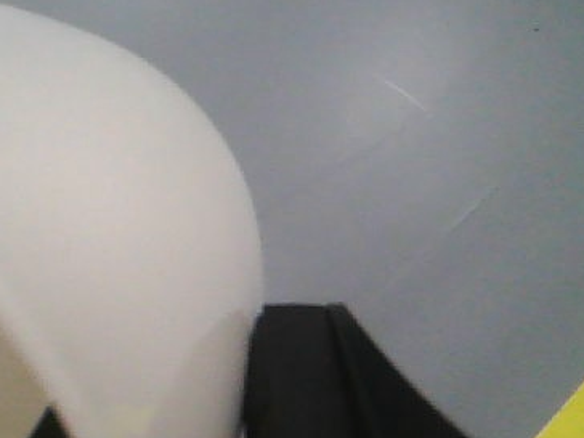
Tell me which of point (127, 235) and point (401, 145) sits nearer to the lens.
Answer: Closer: point (127, 235)
Tell me which of point (514, 58) and point (299, 430) sits nearer to the lens.
Answer: Closer: point (299, 430)
Tell me which of point (74, 310) and point (442, 361) sits nearer to the lens.
Answer: Closer: point (74, 310)
Find the distance between point (535, 92) and the camera.
Answer: 1.474 m or so.
How far from point (514, 58) is point (442, 361)?
Answer: Close to 0.648 m.
Please estimate how far point (535, 92) lies from point (401, 145).
Answer: Roughly 0.288 m.
